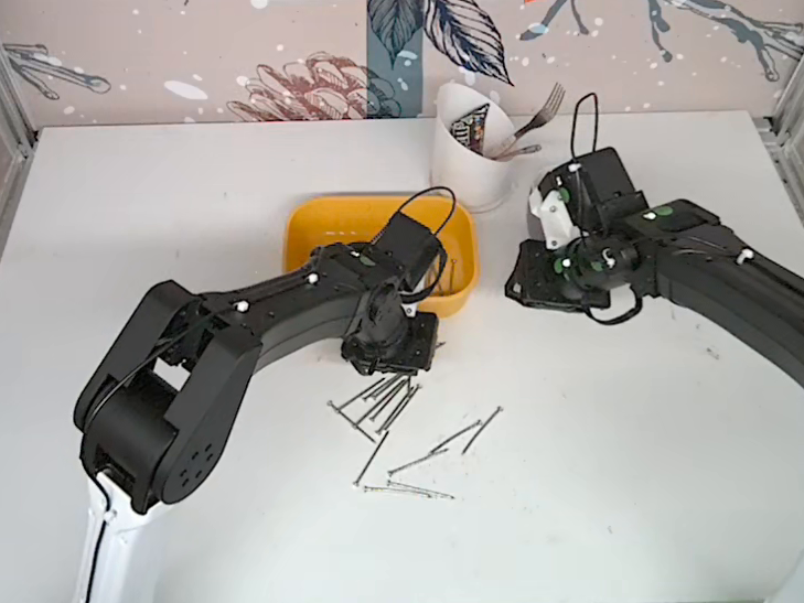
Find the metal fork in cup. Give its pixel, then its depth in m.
(551, 108), 1.063 m
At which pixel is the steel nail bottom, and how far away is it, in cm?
(366, 487), 88.5 cm
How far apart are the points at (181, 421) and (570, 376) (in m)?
0.580
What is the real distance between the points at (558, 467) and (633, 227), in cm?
36.4
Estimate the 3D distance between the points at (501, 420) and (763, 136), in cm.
65.1
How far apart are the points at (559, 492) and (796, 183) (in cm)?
63.7
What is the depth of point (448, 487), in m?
0.895
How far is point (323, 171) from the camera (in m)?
1.250
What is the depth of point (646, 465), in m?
0.911
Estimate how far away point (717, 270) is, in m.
0.603
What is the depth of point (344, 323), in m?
0.701
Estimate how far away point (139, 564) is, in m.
0.594
